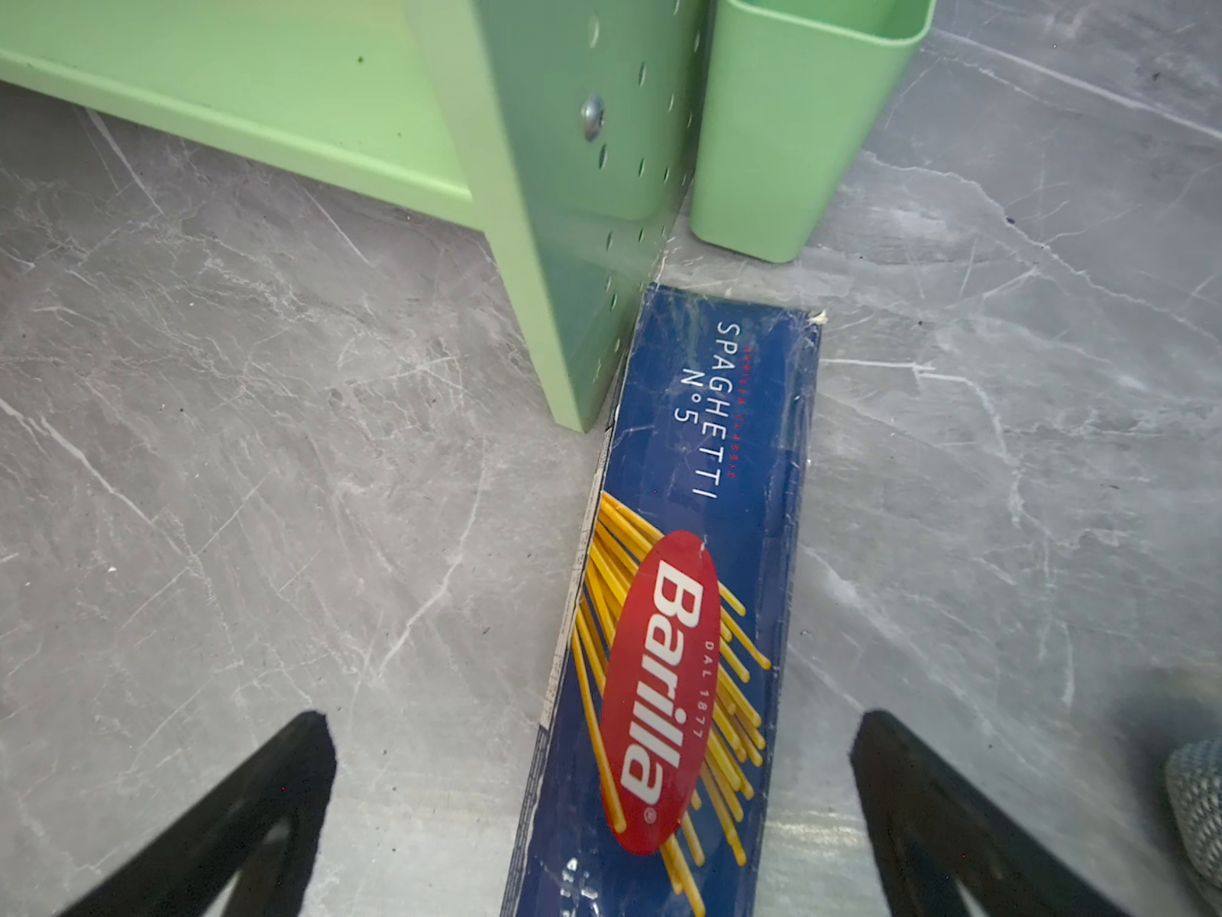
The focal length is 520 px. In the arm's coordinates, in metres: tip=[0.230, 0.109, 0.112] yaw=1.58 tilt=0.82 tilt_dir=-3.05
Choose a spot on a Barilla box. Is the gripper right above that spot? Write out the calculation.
Barilla box: at (640, 829)
Going straight down, the gripper lands at: (611, 702)
Gap right in the image ~ 0.008 m
Gap up in the image ~ -0.029 m
Image right, in the arm's axes = (cos(yaw), sin(yaw)) = (cos(1.58), sin(1.58)) = (-0.009, 1.000)
Image up, in the arm's axes = (-sin(yaw), cos(yaw)) = (-1.000, -0.009)
Move = gap right * image right + gap up * image up = 0.008 * (-0.009, 1.000) + (-0.029) * (-1.000, -0.009) = (0.029, 0.008) m
Target = tip + move = (0.230, 0.109) + (0.029, 0.008) = (0.259, 0.117) m
Distance to move = sqrt(0.029**2 + 0.008**2) = 0.030 m
Lined up (within 0.02 m)? 0.030 >= 0.02, so no
